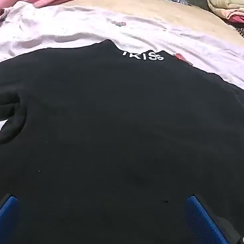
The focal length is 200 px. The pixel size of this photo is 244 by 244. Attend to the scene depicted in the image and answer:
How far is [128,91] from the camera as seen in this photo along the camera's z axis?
30.4 centimetres

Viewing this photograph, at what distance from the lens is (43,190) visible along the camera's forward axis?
168 millimetres

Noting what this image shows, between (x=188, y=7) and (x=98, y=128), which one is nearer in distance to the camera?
(x=98, y=128)

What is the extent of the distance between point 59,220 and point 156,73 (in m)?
0.294

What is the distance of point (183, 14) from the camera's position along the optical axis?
3.741ft

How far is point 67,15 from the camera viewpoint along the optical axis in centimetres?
62.6

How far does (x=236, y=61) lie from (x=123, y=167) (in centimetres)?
59.7

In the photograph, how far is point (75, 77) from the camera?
0.305 meters

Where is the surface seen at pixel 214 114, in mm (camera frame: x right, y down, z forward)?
(151, -14, 311)

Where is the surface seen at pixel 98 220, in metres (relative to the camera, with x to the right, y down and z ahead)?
(-0.019, 0.084, 0.160)

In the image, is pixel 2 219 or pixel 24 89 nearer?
pixel 2 219

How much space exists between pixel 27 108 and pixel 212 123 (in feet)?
0.869

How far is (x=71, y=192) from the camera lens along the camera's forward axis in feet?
0.571

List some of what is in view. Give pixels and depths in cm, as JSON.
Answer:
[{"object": "collar", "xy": [143, 56], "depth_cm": 40.2}]

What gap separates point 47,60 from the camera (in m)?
0.327

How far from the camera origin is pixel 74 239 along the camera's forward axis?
14.4 centimetres

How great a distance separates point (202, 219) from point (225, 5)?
189.1cm
